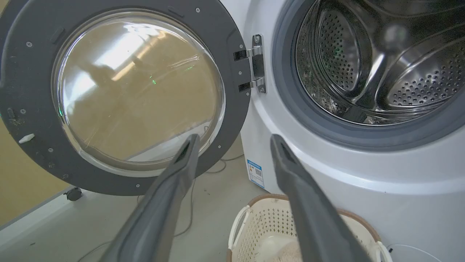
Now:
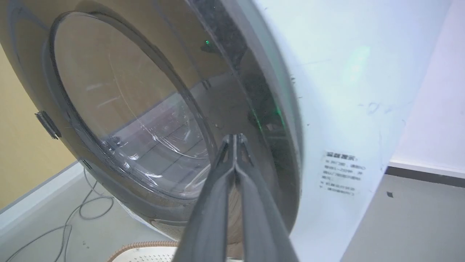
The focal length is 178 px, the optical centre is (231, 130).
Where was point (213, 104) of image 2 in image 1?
out of view
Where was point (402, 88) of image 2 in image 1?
out of view
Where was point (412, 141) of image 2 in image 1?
out of view
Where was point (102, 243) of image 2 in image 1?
[223, 191]
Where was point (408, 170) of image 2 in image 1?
out of view
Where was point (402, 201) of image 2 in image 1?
out of view
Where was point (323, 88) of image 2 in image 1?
out of view
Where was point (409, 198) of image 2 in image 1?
out of view
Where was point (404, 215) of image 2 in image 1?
out of view
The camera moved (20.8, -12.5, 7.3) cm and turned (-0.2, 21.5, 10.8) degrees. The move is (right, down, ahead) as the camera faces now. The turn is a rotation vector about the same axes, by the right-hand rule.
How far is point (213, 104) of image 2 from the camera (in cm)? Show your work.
In image 1: out of view, so can't triangulate
Depth by eye: about 12.5 cm
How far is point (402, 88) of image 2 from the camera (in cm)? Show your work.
In image 1: out of view, so can't triangulate
Depth by eye: about 10.1 cm
